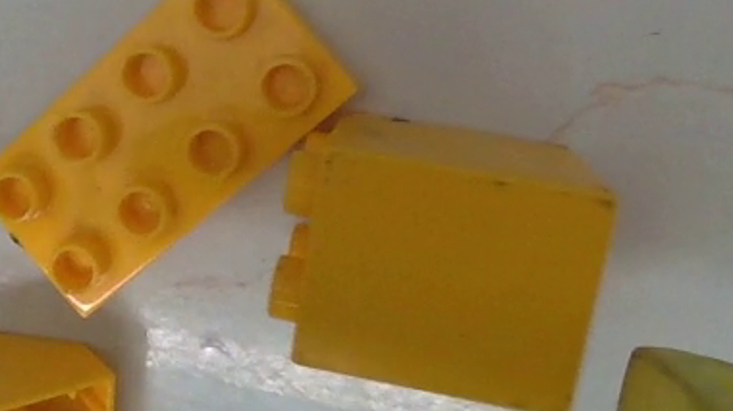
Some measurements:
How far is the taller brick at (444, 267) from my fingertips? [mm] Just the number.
24
